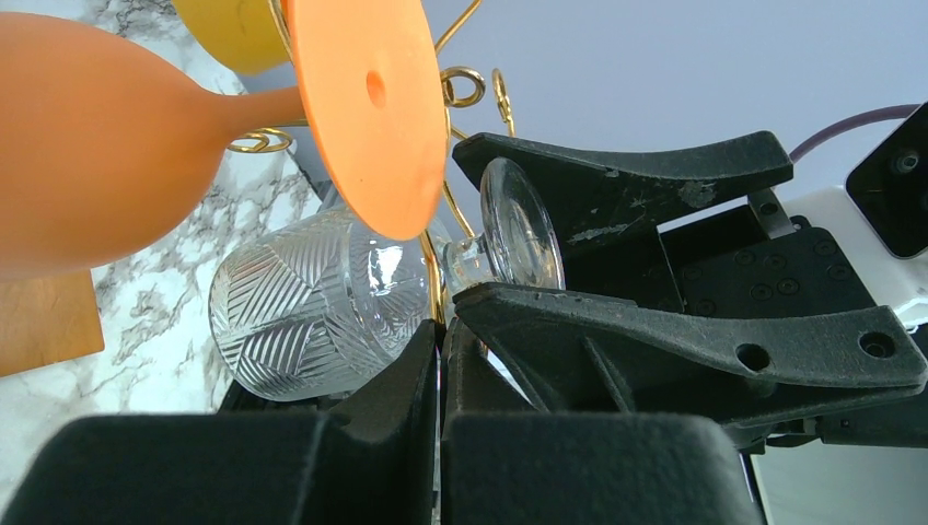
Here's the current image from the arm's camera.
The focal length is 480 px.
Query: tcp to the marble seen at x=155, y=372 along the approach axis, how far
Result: 11.5 cm
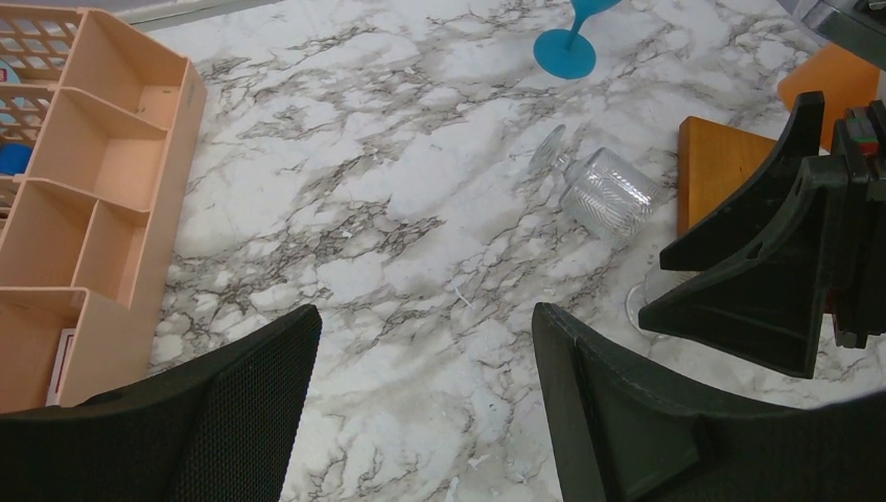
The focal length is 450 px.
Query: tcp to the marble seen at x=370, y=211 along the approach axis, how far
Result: 22.6 cm
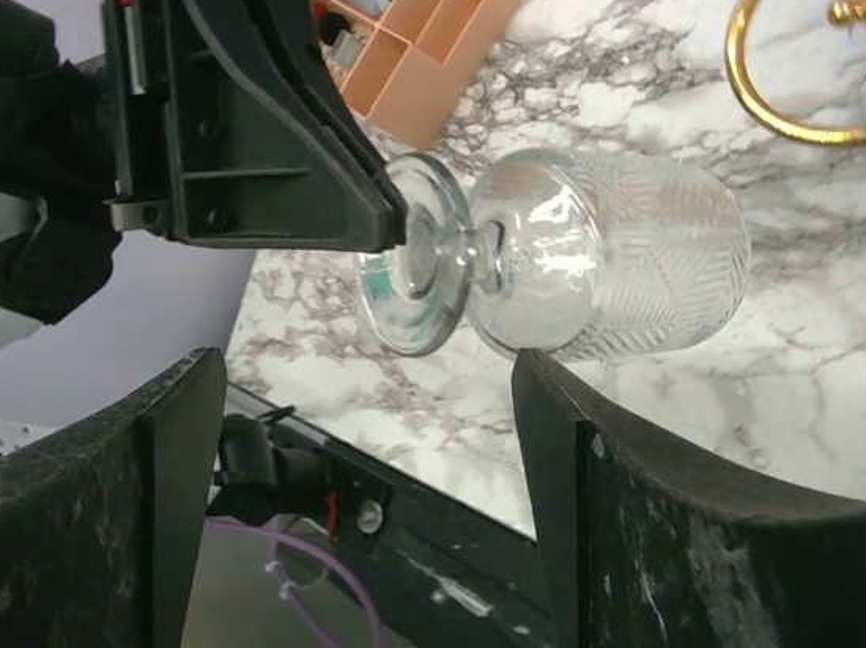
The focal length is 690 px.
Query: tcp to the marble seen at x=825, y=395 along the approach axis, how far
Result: 13.0 cm
